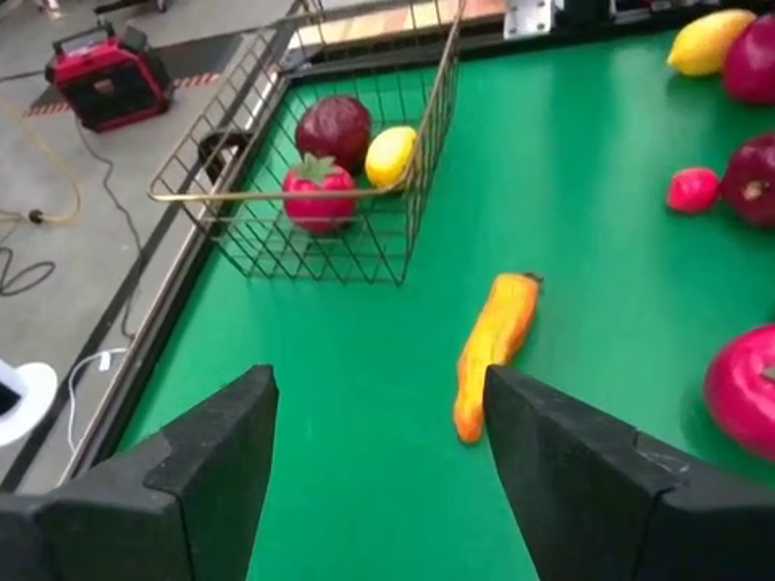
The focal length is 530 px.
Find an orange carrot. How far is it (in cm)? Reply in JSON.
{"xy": [493, 344], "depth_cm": 34.7}
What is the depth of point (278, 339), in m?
0.45
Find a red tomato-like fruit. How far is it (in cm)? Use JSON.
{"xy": [772, 392], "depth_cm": 25.3}
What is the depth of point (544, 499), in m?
0.08
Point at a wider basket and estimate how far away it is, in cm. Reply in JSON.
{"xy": [305, 58], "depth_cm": 71.7}
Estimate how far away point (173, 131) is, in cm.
263.0
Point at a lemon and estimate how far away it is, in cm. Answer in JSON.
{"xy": [388, 154], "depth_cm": 48.6}
